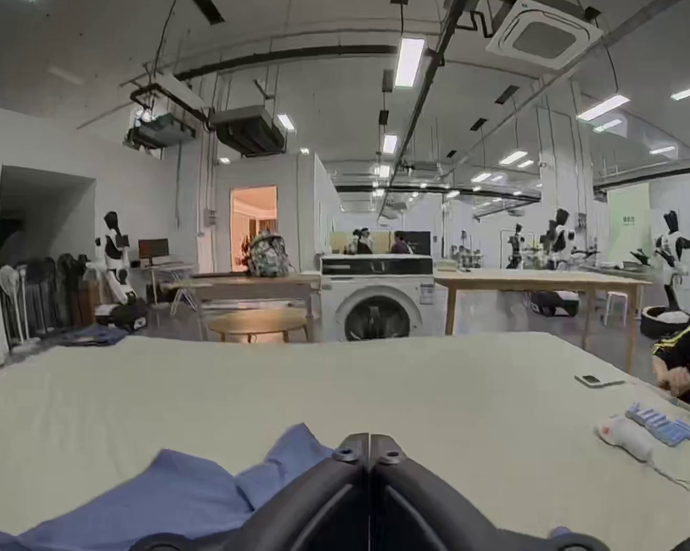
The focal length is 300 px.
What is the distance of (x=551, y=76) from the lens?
4.556 meters

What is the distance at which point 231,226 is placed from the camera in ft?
21.077

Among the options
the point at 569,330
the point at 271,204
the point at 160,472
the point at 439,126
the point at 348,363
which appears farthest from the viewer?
the point at 439,126

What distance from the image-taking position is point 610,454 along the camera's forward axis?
287 mm

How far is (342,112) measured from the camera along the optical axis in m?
7.565

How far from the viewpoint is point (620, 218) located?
11.283ft

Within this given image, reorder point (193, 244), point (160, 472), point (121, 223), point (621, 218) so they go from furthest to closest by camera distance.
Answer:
point (193, 244), point (121, 223), point (621, 218), point (160, 472)

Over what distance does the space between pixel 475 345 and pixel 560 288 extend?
99.1 cm

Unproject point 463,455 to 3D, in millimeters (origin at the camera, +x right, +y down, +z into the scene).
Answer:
(185, 281, 384)

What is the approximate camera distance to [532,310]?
4129 millimetres

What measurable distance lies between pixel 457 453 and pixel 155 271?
229.18 inches

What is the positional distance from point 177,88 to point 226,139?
6.027ft

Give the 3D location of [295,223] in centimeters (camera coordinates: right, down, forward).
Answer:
(-106.7, -112.7, 635.9)

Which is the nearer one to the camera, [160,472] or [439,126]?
[160,472]

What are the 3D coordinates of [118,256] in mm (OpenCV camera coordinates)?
(-2905, -322, 3138)

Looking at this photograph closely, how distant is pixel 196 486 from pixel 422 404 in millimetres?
453

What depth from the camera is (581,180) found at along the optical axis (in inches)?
195.54

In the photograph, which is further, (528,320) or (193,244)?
(193,244)

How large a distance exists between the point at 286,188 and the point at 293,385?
6145 millimetres

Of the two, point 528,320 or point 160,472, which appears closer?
point 160,472

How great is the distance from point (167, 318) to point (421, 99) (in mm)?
5548

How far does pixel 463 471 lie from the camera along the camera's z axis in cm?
34.6

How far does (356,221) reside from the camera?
8195 mm
